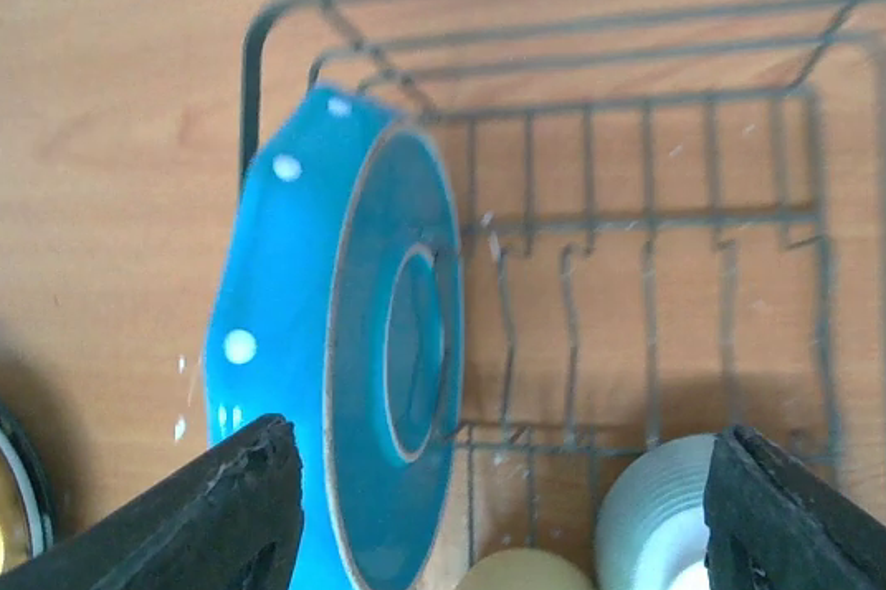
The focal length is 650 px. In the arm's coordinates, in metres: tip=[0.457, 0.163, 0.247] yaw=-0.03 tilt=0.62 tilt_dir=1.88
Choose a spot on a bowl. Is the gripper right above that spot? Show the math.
Bowl: pixel (338, 331)
Where the gripper would land: (621, 334)
Gap right in the picture ≈ -0.060 m
Gap up in the picture ≈ 0.013 m
Picture right, in the arm's axes = (cos(yaw), sin(yaw)) = (cos(-0.03), sin(-0.03)) = (1.000, -0.030)
Picture up, in the arm's axes = (-sin(yaw), cos(yaw)) = (0.030, 1.000)
Move = gap right × picture right + gap up × picture up = -0.060 × (1.000, -0.030) + 0.013 × (0.030, 1.000) = (-0.060, 0.015) m
Target = tip + move = (0.457, 0.163) + (-0.060, 0.015) = (0.397, 0.178) m
Distance to move = √((-0.060)² + 0.015²) = 0.062 m
Lined up (within 0.02 m)? 0.062 ≥ 0.02, so no
